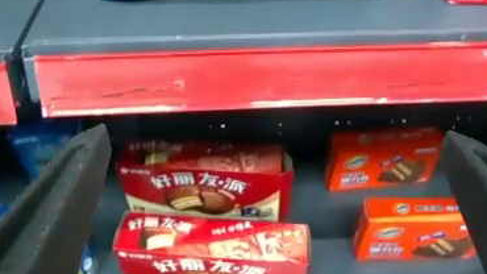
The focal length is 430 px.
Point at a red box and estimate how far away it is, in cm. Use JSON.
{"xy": [204, 258], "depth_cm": 52.3}
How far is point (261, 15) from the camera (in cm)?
30.2
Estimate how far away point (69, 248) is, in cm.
9.2
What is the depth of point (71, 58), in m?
0.279
